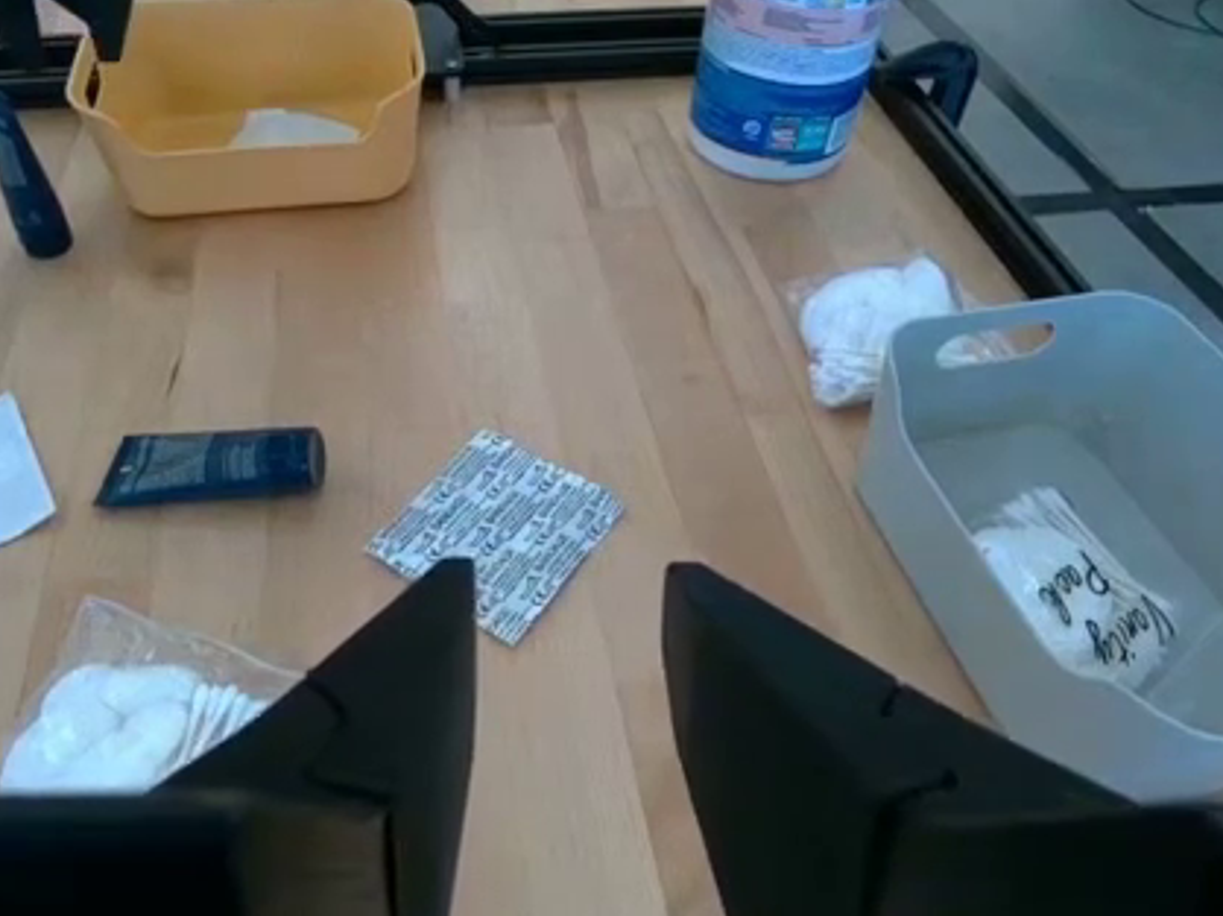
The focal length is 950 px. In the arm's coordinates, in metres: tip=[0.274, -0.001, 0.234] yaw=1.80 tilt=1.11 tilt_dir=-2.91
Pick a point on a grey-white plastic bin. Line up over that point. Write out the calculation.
Grey-white plastic bin: at (1122, 417)
Where the gripper would land: below the image
Offset right in the image ≈ 0.283 m
Offset up in the image ≈ 0.251 m
Image right, in the arm's axes = (cos(yaw), sin(yaw)) = (cos(1.80), sin(1.80)) = (-0.227, 0.974)
Image up, in the arm's axes = (-sin(yaw), cos(yaw)) = (-0.974, -0.227)
Move = offset right * image right + offset up * image up = 0.283 * (-0.227, 0.974) + 0.251 * (-0.974, -0.227) = (-0.309, 0.219) m
New position = tip + move = (0.274, -0.001) + (-0.309, 0.219) = (-0.035, 0.218) m
Length of the move = sqrt((-0.309)^2 + 0.219^2) = 0.379 m
Lined up before the move (within 0.02 m)? 0.379 >= 0.02, so no
